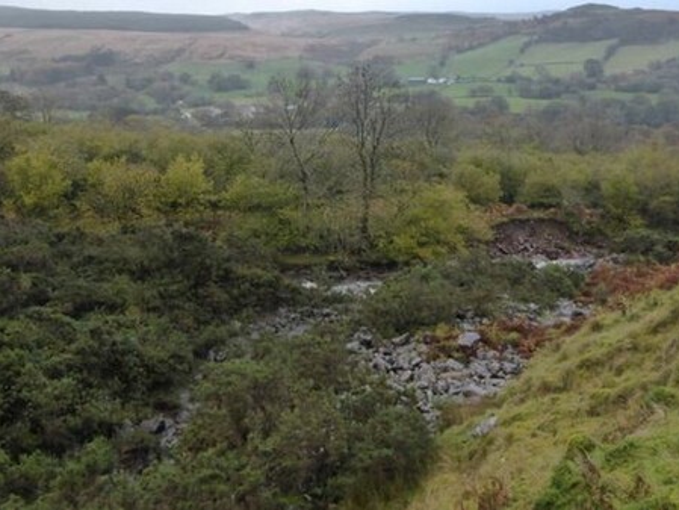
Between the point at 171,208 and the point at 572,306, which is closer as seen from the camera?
the point at 572,306

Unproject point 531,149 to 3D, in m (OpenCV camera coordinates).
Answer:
(14.31, -7.88, 57.19)

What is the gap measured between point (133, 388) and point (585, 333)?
1113 centimetres

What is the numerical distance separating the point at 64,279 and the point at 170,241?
376 cm

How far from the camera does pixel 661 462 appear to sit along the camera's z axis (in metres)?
8.33

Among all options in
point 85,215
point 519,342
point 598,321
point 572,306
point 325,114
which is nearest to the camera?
point 598,321

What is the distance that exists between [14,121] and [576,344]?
34766 mm

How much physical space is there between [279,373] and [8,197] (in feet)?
80.4

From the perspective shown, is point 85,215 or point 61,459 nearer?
point 61,459

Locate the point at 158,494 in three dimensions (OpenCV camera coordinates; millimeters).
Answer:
(-2750, 3623, 11763)

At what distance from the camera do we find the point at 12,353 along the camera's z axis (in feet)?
62.6

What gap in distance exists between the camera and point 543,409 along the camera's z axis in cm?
1289

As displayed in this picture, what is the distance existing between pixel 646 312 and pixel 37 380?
13607 mm

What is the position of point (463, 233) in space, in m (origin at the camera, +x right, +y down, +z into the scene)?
(6.10, -1.04, 37.85)

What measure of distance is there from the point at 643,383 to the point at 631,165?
1461 inches

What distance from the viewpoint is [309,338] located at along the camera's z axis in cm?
1968

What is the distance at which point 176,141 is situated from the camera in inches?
1601

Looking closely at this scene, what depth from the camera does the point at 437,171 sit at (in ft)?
148

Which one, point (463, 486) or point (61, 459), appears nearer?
point (463, 486)

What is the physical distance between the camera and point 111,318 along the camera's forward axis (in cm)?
2209

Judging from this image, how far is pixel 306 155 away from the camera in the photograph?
38793 millimetres

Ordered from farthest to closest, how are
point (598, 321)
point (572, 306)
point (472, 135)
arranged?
1. point (472, 135)
2. point (572, 306)
3. point (598, 321)

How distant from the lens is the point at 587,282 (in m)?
27.3
